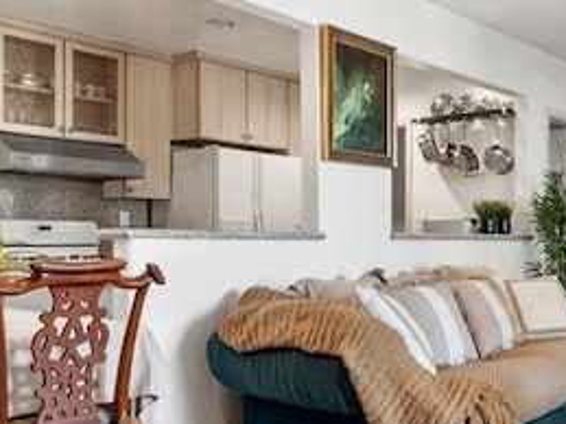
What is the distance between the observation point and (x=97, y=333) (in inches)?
92.7

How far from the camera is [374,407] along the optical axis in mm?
2458

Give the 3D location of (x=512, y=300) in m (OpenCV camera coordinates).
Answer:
(1.23, 0.47, 3.97)

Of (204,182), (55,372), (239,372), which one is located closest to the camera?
(55,372)

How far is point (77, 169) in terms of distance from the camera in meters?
5.12

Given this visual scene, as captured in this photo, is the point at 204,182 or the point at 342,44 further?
the point at 204,182

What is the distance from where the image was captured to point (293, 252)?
359 cm

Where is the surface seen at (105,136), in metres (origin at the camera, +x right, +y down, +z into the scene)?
(-1.16, -0.50, 5.52)

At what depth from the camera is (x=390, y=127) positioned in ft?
13.6

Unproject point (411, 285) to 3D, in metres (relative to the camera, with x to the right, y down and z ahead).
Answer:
(0.62, 0.35, 3.62)

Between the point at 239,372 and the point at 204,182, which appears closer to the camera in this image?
the point at 239,372

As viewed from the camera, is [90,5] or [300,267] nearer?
[300,267]

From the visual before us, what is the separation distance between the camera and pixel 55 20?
200 inches

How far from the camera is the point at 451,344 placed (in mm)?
3293

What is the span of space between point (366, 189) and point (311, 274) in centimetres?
61

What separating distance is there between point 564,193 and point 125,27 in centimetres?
344

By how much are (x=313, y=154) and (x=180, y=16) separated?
154cm

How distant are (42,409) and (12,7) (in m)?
3.17

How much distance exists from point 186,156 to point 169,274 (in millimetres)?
2909

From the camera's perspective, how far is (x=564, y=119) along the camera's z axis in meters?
5.91

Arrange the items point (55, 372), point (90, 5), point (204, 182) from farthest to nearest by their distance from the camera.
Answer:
point (204, 182) → point (90, 5) → point (55, 372)

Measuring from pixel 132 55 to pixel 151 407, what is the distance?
138 inches

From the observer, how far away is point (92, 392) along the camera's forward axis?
7.88 ft
